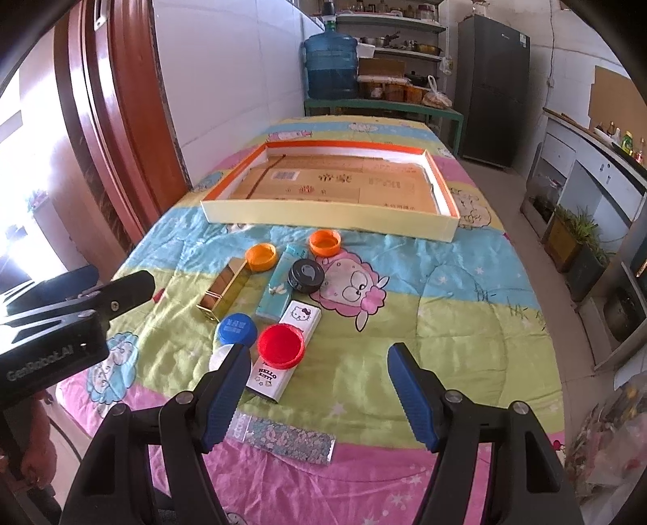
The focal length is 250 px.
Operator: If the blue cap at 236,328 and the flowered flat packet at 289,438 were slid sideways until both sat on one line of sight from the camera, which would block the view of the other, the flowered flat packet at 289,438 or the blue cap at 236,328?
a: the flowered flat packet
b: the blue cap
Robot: a
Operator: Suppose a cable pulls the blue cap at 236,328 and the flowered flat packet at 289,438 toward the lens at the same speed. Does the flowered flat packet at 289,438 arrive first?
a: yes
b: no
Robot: a
